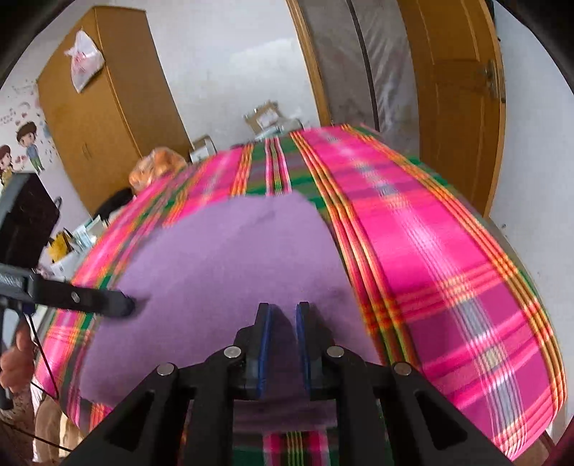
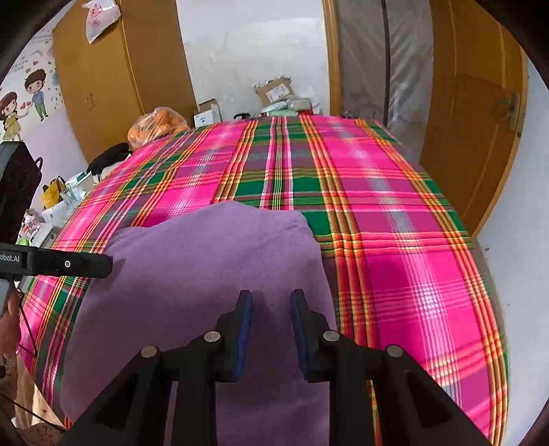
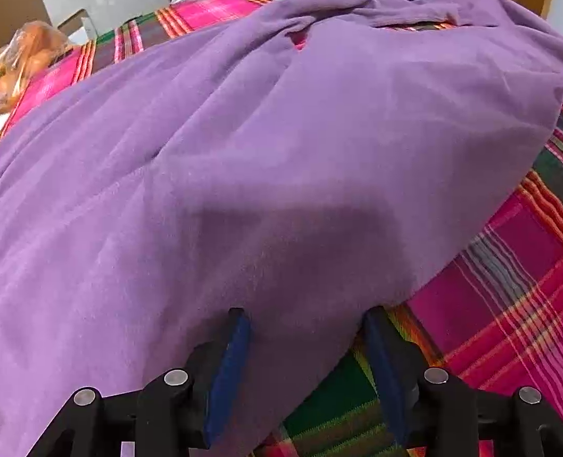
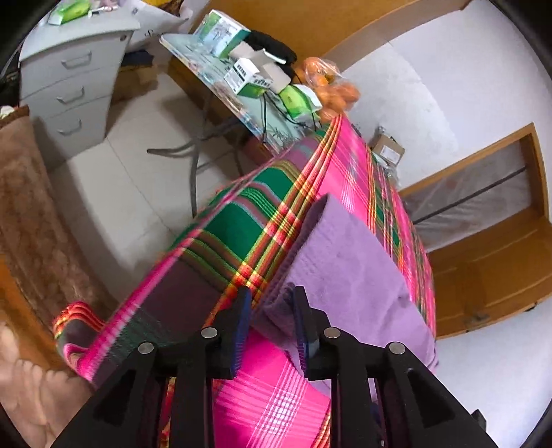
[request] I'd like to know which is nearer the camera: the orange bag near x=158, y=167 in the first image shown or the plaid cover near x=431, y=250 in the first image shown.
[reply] The plaid cover is the nearer one.
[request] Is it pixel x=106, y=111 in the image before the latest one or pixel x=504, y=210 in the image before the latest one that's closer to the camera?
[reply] pixel x=504, y=210 in the image before the latest one
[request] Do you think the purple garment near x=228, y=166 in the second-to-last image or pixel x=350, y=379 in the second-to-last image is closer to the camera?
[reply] Should be pixel x=350, y=379 in the second-to-last image.
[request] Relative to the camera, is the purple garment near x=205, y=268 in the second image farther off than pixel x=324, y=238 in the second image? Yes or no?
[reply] no
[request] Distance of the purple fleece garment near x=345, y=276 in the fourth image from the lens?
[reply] The camera is 17.4 centimeters from the purple fleece garment near x=345, y=276 in the fourth image.
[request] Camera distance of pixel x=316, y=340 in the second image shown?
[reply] About 8.0 centimeters.
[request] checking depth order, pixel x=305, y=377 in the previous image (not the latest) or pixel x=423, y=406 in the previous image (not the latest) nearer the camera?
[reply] It's pixel x=423, y=406 in the previous image (not the latest).
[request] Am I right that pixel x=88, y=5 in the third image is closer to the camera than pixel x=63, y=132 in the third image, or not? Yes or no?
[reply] no
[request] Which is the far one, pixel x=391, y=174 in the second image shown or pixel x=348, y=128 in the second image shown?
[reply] Pixel x=348, y=128 in the second image shown sits farther back.
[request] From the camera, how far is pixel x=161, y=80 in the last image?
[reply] Somewhere near 97.3 centimeters.
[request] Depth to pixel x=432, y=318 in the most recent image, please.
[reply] Close to 53.9 centimeters.
